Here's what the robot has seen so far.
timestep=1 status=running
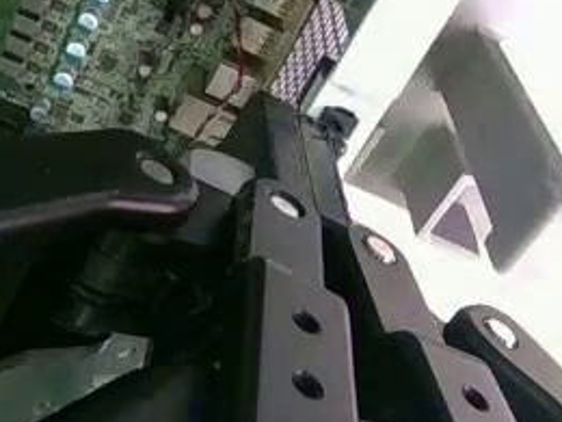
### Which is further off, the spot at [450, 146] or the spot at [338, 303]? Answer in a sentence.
The more distant is the spot at [450, 146].

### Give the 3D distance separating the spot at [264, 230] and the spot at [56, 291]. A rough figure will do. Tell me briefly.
Estimated: 1 inch.

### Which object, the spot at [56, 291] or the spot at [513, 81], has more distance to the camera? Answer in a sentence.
The spot at [513, 81] is the more distant one.

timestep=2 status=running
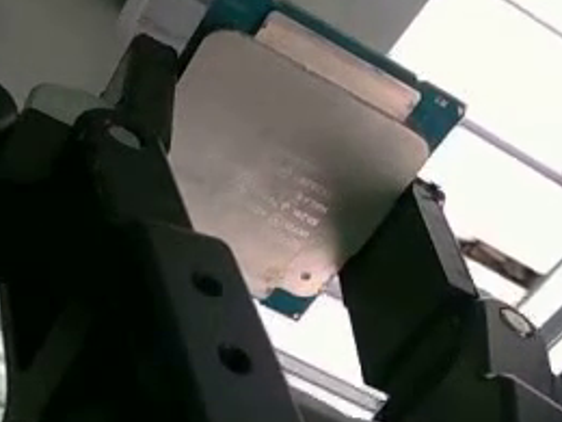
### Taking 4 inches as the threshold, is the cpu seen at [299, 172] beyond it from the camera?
yes

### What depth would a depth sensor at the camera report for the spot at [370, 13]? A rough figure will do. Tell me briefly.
Roughly 10 inches.

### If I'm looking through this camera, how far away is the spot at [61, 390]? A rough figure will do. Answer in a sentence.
I'd say 4 inches.

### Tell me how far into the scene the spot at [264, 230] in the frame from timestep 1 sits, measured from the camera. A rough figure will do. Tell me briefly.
Close to 4 inches.

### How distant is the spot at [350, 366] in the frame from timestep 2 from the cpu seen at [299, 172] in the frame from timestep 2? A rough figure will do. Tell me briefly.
Straight line: 8 inches.

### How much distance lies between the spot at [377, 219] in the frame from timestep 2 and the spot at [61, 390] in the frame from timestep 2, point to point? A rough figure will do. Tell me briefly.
Straight line: 3 inches.

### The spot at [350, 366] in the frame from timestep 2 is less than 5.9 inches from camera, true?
no

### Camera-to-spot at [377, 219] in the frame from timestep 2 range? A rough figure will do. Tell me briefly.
6 inches from the camera.

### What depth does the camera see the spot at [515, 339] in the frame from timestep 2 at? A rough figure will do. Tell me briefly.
Looks like 5 inches.

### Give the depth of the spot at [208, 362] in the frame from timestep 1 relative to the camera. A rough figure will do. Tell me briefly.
4 inches from the camera.

